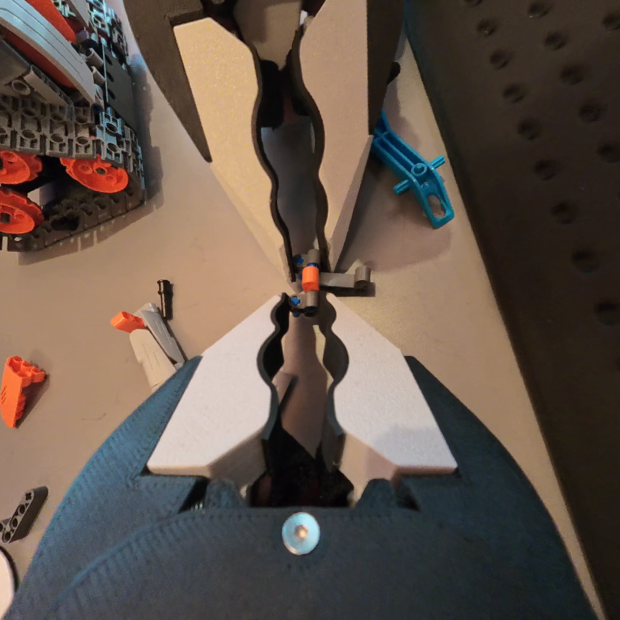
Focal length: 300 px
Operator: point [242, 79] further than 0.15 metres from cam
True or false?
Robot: false
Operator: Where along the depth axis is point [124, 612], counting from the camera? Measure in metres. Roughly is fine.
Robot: 0.04 metres
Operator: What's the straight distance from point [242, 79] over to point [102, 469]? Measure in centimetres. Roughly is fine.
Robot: 13 centimetres
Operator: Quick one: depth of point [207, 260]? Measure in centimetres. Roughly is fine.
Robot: 19 centimetres
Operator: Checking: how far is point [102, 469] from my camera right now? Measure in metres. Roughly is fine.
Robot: 0.06 metres
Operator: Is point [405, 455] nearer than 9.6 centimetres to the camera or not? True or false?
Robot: true
